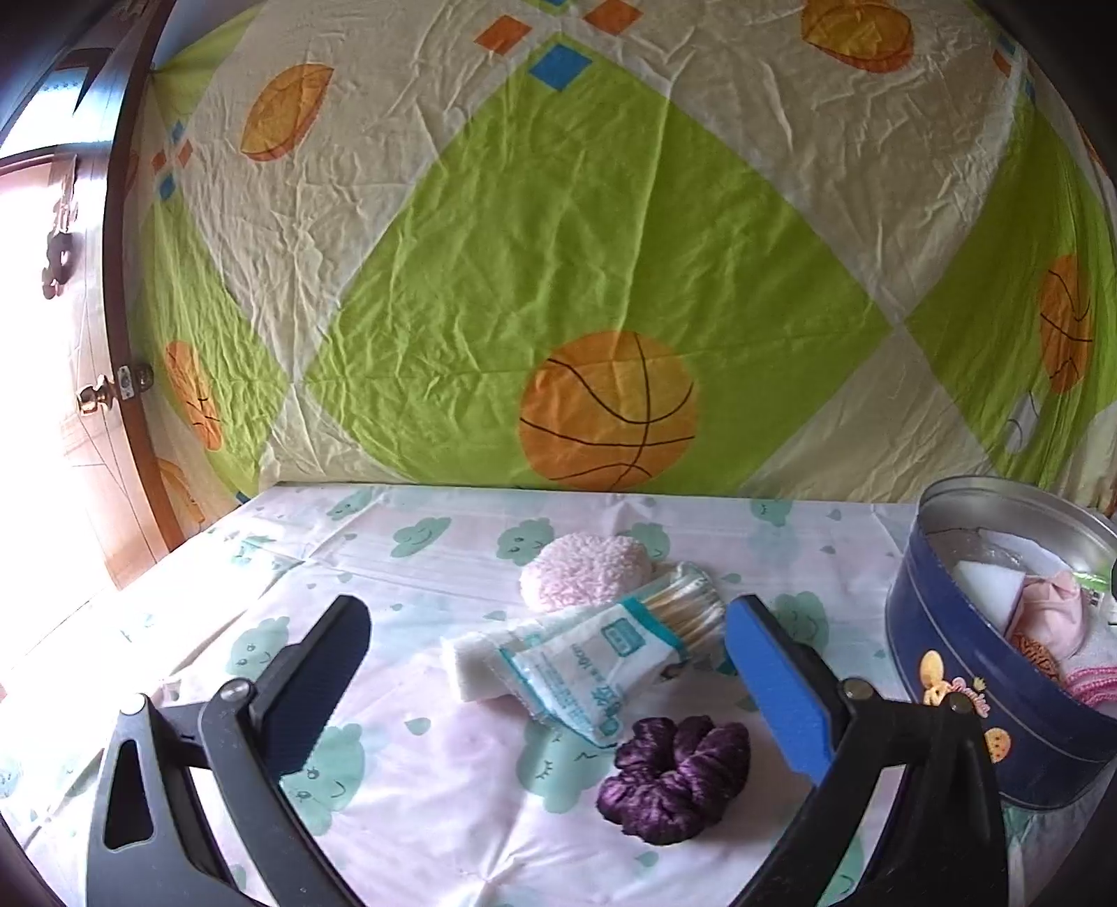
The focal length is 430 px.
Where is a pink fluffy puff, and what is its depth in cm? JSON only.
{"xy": [587, 580], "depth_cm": 23.2}
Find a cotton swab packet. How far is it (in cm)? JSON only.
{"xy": [629, 642], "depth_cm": 17.4}
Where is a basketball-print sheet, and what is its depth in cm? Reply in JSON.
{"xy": [559, 245], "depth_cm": 27.9}
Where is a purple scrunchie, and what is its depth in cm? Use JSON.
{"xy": [674, 778], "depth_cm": 12.3}
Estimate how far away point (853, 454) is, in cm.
31.5
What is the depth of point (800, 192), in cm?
21.6
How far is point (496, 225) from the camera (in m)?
0.28
